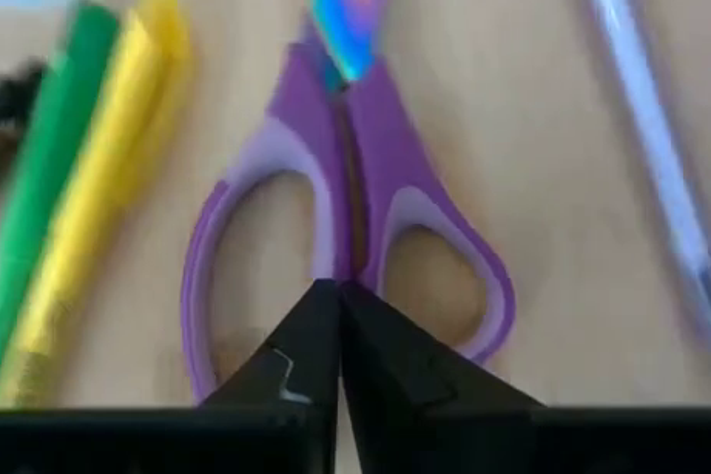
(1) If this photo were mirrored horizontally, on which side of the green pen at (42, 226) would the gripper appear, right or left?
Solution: left
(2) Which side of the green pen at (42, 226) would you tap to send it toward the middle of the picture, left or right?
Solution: left
